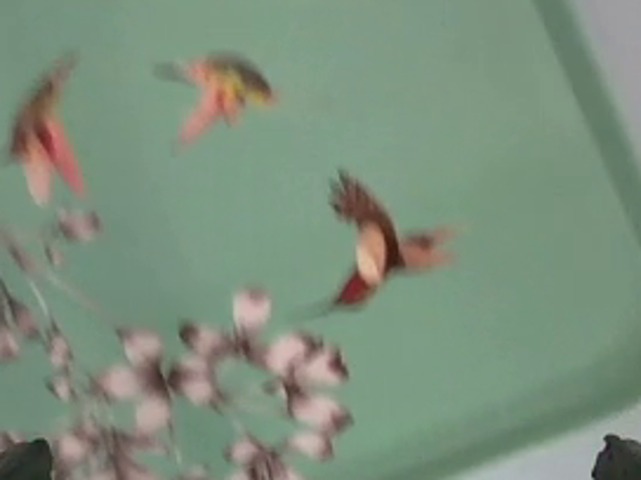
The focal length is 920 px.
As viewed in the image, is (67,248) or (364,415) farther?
(67,248)

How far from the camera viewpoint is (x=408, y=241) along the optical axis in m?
0.401

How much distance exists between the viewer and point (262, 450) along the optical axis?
15.52 inches

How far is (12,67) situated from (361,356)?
213mm

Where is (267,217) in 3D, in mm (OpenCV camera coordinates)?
(-23, -9, 412)

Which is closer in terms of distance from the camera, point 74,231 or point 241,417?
point 241,417

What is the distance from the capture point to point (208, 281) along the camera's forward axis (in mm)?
411

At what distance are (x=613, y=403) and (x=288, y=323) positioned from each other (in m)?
0.142

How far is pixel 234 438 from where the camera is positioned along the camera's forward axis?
0.397m

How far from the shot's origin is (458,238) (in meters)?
0.398

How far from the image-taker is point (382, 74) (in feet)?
1.364

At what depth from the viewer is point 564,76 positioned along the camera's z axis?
40.4 cm

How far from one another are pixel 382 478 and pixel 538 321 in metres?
0.094

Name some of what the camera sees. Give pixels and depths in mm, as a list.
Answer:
- tray (281, 88): 422 mm

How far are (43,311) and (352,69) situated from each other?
0.177 metres

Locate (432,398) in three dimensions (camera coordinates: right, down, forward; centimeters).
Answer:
(4.8, 6.8, 38.7)

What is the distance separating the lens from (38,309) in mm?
421
